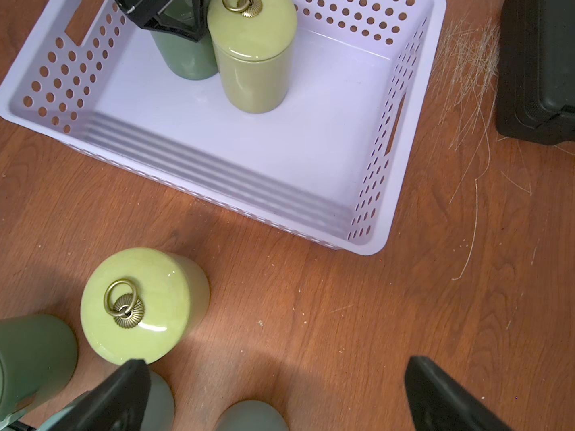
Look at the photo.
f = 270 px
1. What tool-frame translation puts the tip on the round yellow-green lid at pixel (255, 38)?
Left 23 mm, then up 115 mm, then forward 211 mm
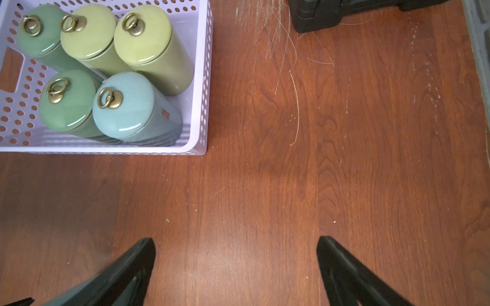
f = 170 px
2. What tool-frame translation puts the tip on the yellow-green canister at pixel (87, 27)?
Left 193 mm, then up 122 mm, then forward 197 mm
